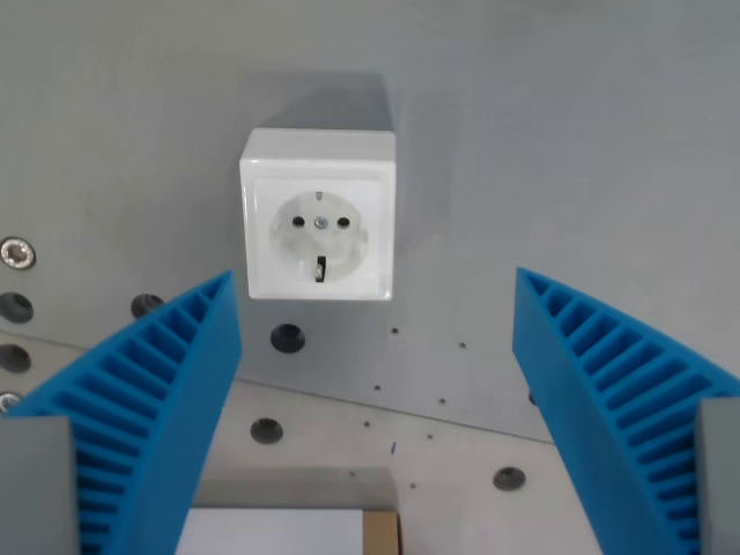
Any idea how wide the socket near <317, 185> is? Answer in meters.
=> 0.060 m
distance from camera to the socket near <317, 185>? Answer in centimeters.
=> 27.2 cm
